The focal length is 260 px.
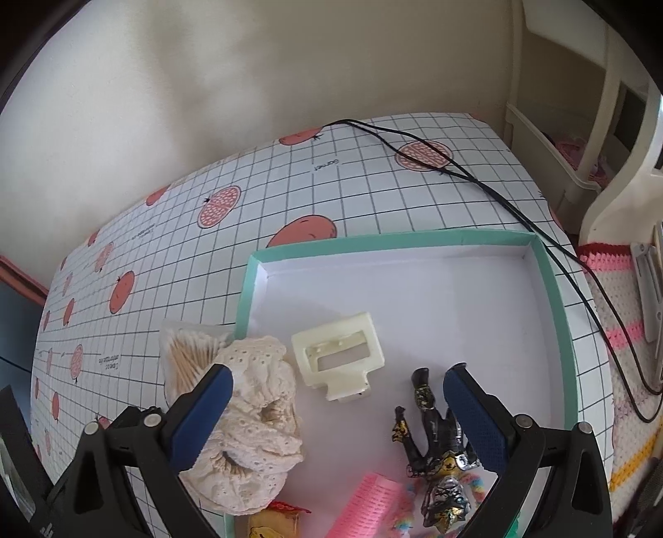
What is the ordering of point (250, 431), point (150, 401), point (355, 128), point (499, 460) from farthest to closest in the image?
point (355, 128) → point (150, 401) → point (250, 431) → point (499, 460)

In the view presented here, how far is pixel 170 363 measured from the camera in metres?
0.17

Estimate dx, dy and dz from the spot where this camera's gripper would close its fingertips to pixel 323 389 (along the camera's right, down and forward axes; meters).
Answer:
(-0.010, 0.031, 0.038)

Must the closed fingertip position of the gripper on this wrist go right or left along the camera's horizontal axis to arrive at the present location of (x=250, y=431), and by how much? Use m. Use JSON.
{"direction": "left", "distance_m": 0.046}

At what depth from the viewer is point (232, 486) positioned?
0.11 metres

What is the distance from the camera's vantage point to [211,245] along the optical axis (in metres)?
0.26

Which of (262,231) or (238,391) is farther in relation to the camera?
(262,231)

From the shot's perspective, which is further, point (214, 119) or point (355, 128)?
point (214, 119)

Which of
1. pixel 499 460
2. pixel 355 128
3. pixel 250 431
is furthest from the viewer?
pixel 355 128

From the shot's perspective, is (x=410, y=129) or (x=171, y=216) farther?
(x=171, y=216)

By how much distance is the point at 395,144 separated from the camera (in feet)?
0.88

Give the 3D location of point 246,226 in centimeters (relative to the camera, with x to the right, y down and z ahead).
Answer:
(-9.7, -7.1, 26.0)

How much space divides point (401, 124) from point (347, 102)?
0.373 feet

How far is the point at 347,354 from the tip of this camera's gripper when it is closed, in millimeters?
22

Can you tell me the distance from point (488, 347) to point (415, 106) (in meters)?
0.39

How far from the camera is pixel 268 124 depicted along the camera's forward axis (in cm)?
35.6

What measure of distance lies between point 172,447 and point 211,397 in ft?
0.10

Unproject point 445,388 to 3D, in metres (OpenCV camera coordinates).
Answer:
(0.047, 0.041, 0.096)

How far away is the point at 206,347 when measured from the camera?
0.589 feet

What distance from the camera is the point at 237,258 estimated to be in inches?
9.57

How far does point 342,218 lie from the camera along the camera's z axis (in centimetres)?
23.3

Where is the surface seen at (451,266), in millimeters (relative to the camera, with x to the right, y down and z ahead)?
(89, -20, 183)

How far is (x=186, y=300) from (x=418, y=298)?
0.742ft

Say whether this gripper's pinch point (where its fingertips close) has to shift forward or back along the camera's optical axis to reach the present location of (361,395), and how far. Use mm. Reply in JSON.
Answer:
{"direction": "forward", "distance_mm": 30}

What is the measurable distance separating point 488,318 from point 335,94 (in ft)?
1.25

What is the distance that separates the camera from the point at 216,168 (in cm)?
33.9

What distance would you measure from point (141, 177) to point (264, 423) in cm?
57.9
